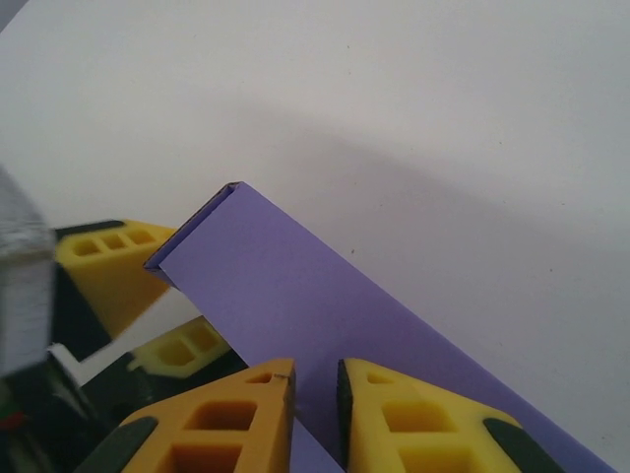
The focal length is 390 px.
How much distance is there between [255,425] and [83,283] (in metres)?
0.112

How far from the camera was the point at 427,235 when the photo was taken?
21.0 centimetres

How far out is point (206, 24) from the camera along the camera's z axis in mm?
340

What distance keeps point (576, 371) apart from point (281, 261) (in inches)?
5.67

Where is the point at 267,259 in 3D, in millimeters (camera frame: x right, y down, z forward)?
(-16, 7, 121)

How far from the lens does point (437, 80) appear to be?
246 millimetres

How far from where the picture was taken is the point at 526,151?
0.693 ft

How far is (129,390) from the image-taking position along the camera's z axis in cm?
12.9

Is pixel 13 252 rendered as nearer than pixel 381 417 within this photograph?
No

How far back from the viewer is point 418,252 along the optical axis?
20.8cm

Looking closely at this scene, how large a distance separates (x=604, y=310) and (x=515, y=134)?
0.103 metres

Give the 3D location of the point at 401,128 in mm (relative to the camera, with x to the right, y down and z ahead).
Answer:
(53, -67, 240)

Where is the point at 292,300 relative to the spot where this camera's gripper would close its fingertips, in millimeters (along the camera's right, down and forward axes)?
(-8, -17, 21)

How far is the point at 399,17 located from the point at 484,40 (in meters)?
0.065

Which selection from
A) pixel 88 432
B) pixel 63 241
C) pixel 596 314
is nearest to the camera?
pixel 88 432

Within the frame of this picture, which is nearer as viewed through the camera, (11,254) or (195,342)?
(11,254)

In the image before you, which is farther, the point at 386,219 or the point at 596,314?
the point at 386,219

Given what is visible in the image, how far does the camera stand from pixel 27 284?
106mm

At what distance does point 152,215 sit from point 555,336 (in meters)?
0.257

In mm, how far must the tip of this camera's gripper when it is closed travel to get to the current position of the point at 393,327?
25

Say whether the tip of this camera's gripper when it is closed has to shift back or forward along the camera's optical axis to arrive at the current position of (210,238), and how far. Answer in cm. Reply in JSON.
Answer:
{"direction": "forward", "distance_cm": 3.4}

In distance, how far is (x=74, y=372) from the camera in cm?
24.5

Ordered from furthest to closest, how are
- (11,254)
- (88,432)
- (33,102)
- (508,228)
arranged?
(33,102) > (508,228) > (88,432) > (11,254)

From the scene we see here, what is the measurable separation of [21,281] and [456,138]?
216mm

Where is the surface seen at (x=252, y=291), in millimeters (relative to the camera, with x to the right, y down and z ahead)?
(-20, 17, 118)

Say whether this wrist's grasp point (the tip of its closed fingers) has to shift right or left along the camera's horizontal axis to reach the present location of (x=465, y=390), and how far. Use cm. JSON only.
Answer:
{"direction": "right", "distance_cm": 3.6}

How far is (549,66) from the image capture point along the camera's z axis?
0.226m
